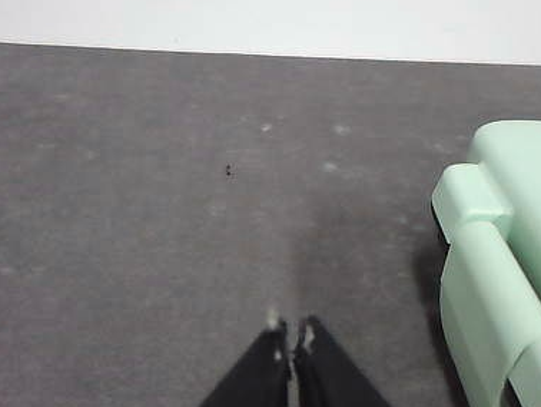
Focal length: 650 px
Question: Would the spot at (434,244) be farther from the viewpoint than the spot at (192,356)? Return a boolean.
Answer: True

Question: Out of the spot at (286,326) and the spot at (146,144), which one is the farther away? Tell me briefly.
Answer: My answer is the spot at (146,144).

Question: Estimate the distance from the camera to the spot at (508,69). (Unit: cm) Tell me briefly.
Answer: Estimated at 69.8 cm.

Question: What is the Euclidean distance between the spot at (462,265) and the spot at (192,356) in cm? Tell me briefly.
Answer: Close to 13.1 cm.

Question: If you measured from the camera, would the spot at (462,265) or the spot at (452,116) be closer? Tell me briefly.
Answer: That's the spot at (462,265).

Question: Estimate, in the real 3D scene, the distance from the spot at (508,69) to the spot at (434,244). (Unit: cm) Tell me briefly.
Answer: Close to 38.0 cm.

